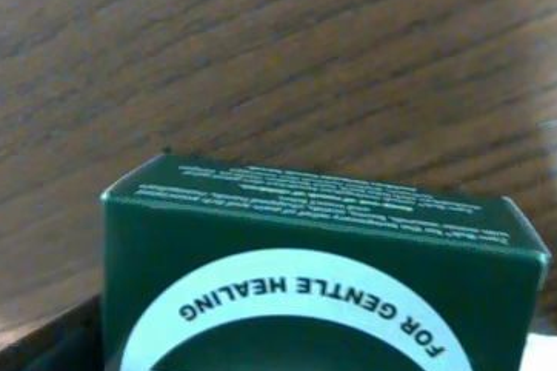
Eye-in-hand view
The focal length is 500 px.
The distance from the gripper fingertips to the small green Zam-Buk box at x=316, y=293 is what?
About 2.8 centimeters from the small green Zam-Buk box at x=316, y=293.
